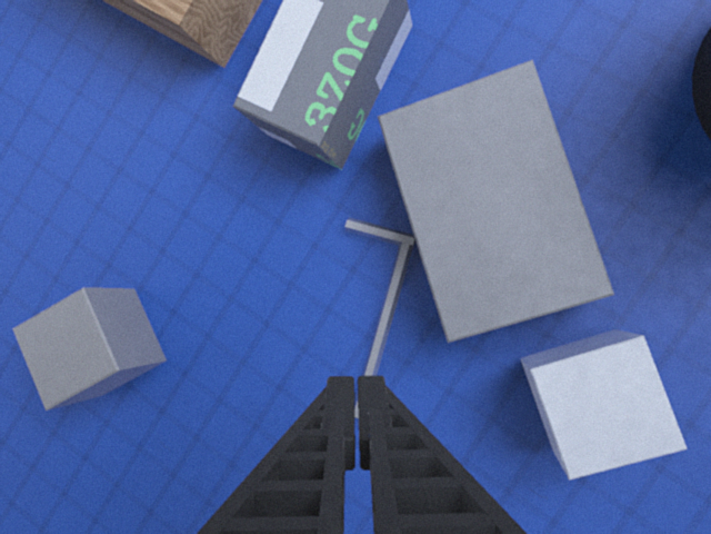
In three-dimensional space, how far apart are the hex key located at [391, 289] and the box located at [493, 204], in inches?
2.4 inches.

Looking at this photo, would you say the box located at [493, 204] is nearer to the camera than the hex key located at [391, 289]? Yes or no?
Yes.

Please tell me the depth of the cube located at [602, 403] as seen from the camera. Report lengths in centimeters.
19.6 centimeters.

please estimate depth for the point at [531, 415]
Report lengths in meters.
0.238 meters.

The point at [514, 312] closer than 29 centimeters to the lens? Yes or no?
Yes.

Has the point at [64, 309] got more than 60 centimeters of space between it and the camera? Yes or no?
No.

